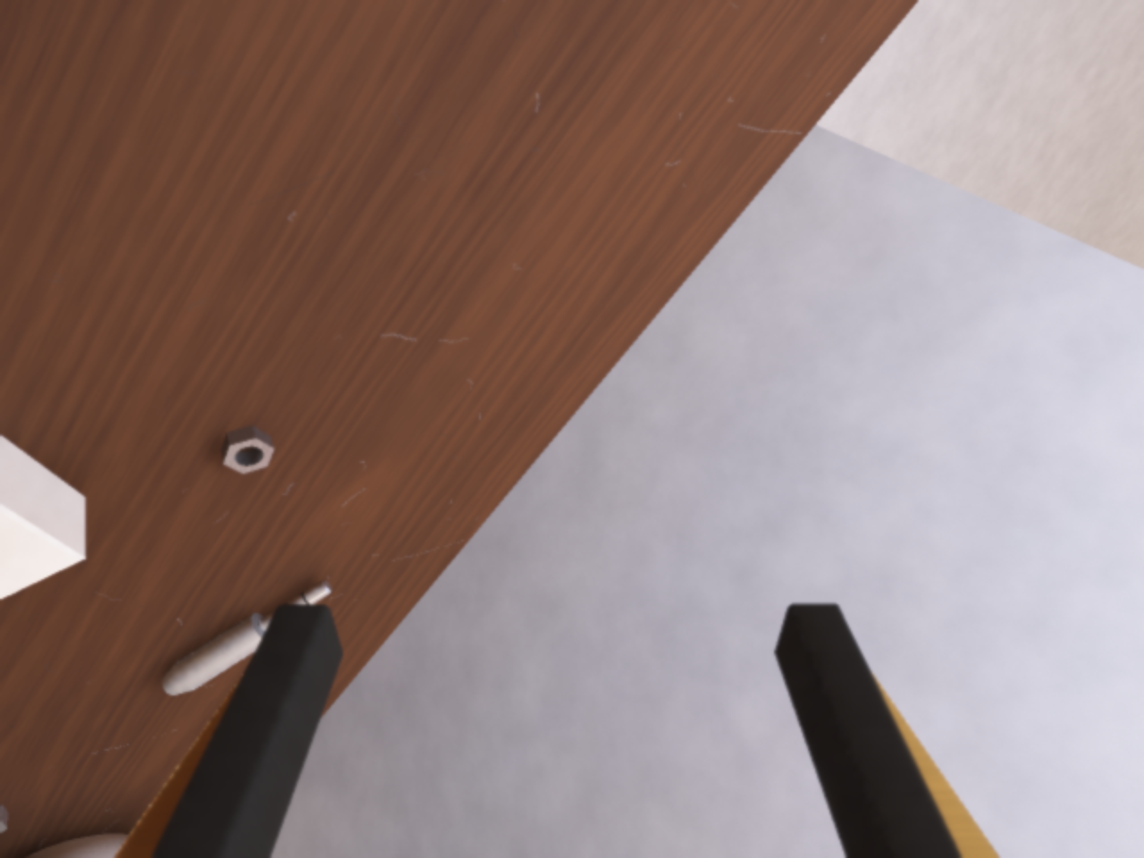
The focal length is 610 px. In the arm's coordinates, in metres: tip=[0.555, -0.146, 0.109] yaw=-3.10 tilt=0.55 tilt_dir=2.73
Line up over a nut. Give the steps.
Nut: at (247, 458)
Spot straight below the gripper: (361, 289)
Error right in the image ≈ -0.049 m
Error up in the image ≈ -0.046 m
Image right, in the arm's axes = (cos(yaw), sin(yaw)) = (cos(-3.10), sin(-3.10)) = (-0.999, -0.042)
Image up, in the arm's axes = (-sin(yaw), cos(yaw)) = (0.042, -0.999)
Move = error right · image right + error up · image up = -0.049 · (-0.999, -0.042) + (-0.046) · (0.042, -0.999) = (0.047, 0.048) m
Target = tip + move = (0.555, -0.146) + (0.047, 0.048) = (0.602, -0.098) m
Distance to move = √(0.047² + 0.048²) = 0.067 m
Lined up before moving (within 0.02 m)? 0.067 ≥ 0.02, so no
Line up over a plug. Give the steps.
Plug: at (229, 647)
Spot straight below the gripper: (361, 289)
Error right in the image ≈ -0.087 m
Error up in the image ≈ -0.131 m
Image right, in the arm's axes = (cos(yaw), sin(yaw)) = (cos(-3.10), sin(-3.10)) = (-0.999, -0.042)
Image up, in the arm's axes = (-sin(yaw), cos(yaw)) = (0.042, -0.999)
Move = error right · image right + error up · image up = -0.087 · (-0.999, -0.042) + (-0.131) · (0.042, -0.999) = (0.081, 0.135) m
Target = tip + move = (0.555, -0.146) + (0.081, 0.135) = (0.636, -0.011) m
Distance to move = √(0.081² + 0.135²) = 0.157 m
Lined up before moving (within 0.02 m)? 0.157 ≥ 0.02, so no
